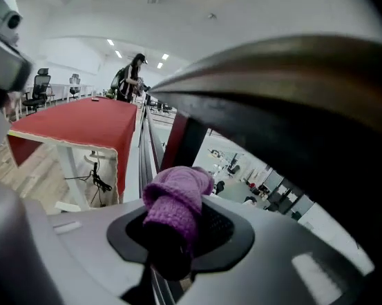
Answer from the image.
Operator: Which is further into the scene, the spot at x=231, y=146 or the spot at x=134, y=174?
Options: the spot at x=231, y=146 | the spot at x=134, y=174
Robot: the spot at x=231, y=146
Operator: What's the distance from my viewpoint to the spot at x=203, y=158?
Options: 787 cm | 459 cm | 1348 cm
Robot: 459 cm
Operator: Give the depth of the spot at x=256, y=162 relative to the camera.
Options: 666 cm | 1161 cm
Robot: 666 cm
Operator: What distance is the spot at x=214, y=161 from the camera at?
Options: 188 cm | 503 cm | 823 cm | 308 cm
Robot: 503 cm
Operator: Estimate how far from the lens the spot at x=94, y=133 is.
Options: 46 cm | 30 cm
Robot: 30 cm
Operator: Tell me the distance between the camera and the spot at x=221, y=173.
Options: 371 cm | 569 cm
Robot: 569 cm
